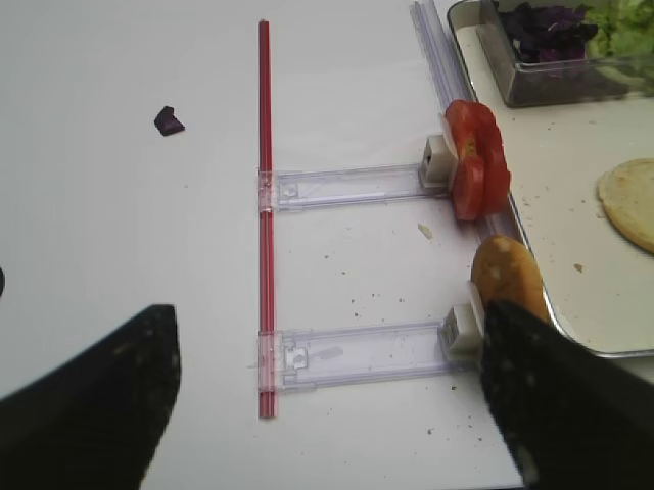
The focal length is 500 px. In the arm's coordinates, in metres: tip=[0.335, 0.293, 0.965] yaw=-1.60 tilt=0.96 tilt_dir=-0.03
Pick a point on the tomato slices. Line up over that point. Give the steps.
Tomato slices: pixel (477, 157)
Where the gripper would land: (327, 465)
Error right in the picture ≈ 0.106 m
Error up in the picture ≈ 0.185 m
Picture right, in the arm's axes = (cos(yaw), sin(yaw)) = (cos(-1.60), sin(-1.60)) = (-0.029, -1.000)
Picture up, in the arm's axes = (-sin(yaw), cos(yaw)) = (1.000, -0.029)
Move = error right × picture right + error up × picture up = 0.106 × (-0.029, -1.000) + 0.185 × (1.000, -0.029) = (0.182, -0.111) m
Goal = tip + move = (0.335, 0.293) + (0.182, -0.111) = (0.517, 0.182) m
Length of the move = √(0.182² + (-0.111)²) = 0.213 m
Lined up before the move (within 0.02 m)? 0.213 ≥ 0.02, so no
